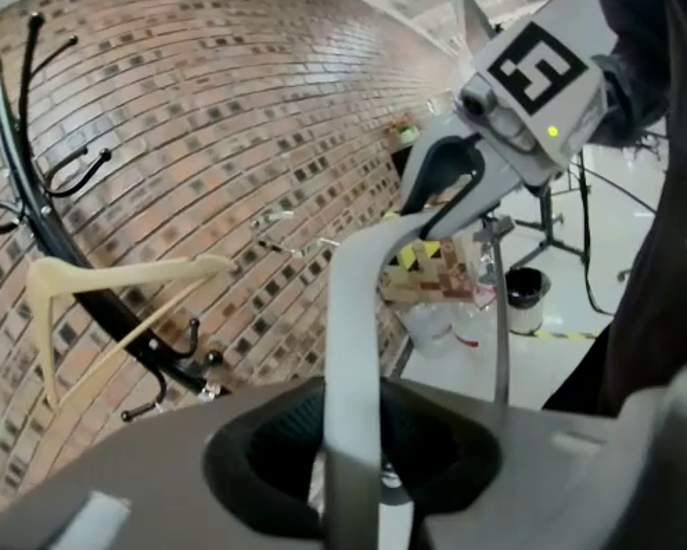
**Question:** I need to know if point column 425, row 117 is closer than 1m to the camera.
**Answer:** Nope

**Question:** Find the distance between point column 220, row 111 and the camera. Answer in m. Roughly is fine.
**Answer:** 0.48m

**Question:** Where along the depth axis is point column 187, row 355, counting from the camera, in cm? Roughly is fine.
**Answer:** 29cm

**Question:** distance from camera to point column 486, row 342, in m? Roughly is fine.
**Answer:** 0.89m

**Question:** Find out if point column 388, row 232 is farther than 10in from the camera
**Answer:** Nope

